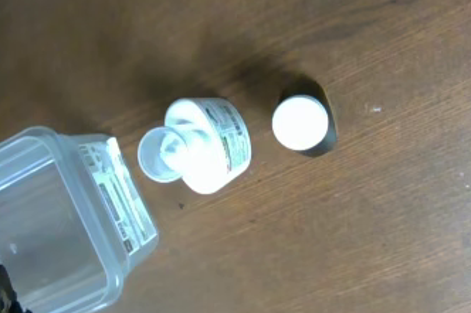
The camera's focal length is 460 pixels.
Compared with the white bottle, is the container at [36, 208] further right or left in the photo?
left

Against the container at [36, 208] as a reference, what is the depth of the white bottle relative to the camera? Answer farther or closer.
closer

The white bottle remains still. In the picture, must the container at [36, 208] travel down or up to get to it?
up

